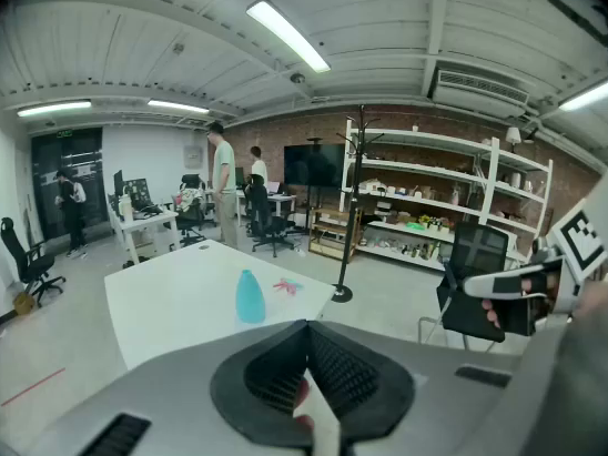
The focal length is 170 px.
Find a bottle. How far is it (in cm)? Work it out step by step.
Location: (251, 295)
Opposite edges: (235, 296), (263, 296)
Size in pixels = 263 - 235 = 28 px
True size ≈ 7.3 cm
Depth = focal length · true size / size in pixels = 170 · 7.3 / 28 = 44.3 cm
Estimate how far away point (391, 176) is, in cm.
249.5
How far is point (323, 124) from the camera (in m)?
2.84
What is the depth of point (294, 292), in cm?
55.6
